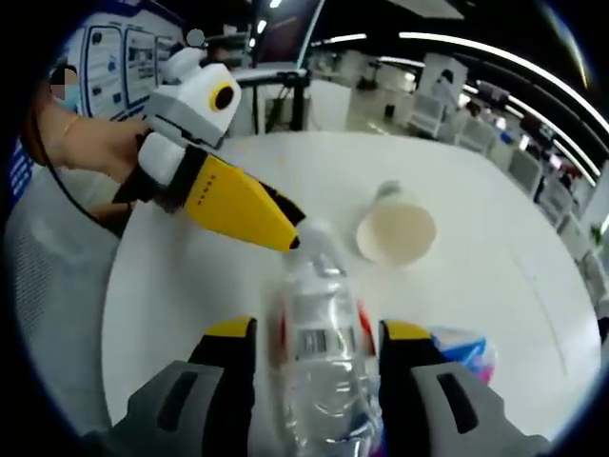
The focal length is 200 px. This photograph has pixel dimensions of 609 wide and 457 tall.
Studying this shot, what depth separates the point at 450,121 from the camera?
1961 millimetres

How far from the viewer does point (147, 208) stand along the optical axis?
21.6 centimetres

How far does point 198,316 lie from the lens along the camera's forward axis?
136 millimetres

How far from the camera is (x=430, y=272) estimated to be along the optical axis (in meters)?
0.19

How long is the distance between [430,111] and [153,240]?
9.692ft

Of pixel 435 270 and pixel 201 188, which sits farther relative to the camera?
pixel 435 270

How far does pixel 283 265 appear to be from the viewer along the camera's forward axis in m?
0.18

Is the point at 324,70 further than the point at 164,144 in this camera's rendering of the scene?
Yes

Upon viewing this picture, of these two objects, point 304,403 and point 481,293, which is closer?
point 304,403

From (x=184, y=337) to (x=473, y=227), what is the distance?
0.40 meters

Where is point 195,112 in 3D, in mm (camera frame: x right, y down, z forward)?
(-89, -89, 112)

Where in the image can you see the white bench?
(495, 248)

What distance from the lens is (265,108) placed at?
54.07 inches

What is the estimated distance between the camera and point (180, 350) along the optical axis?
0.11 meters

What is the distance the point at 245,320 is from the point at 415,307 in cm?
14.6

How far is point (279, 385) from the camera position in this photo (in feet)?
0.36

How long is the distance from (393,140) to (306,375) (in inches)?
21.54

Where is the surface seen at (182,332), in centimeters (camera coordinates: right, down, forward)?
(-10.7, 8.2, 12.3)
